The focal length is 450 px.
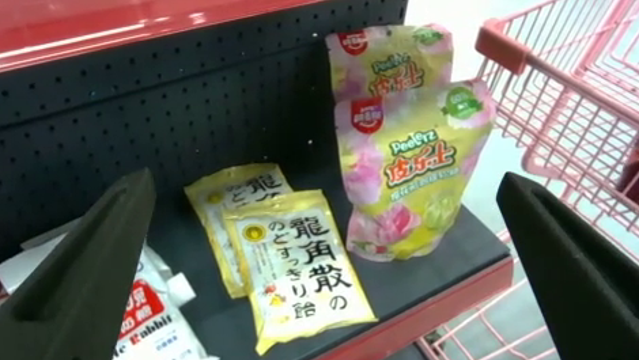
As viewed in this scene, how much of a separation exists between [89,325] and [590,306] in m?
0.10

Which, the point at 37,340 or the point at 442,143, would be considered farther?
the point at 442,143

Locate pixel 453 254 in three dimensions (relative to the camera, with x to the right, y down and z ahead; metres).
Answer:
(0.166, 0.094, 0.562)

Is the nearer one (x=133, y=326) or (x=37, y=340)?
(x=37, y=340)

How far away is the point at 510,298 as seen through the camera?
3.599 ft

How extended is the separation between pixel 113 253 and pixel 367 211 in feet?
1.34

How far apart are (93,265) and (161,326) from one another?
1.265 ft

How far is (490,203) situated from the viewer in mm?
1341

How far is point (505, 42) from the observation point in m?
0.52

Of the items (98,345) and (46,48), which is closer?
(98,345)

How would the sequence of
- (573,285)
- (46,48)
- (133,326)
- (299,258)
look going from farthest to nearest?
(299,258) → (133,326) → (46,48) → (573,285)

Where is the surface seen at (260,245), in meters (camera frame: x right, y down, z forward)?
(-0.070, 0.078, 0.520)

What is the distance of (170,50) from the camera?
0.49 m

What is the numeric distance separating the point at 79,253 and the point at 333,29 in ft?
1.75

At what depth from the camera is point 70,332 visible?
0.247 feet

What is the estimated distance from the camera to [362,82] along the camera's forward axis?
1.891 feet

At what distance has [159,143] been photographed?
551 millimetres

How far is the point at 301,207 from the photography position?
0.58 meters

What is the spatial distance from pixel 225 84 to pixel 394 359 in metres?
0.63

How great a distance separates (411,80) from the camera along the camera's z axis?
0.59m

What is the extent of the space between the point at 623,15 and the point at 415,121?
0.47m

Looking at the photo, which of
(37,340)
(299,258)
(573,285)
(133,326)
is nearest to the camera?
(37,340)

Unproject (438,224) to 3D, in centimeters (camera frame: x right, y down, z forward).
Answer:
(14.1, 5.5, 53.8)
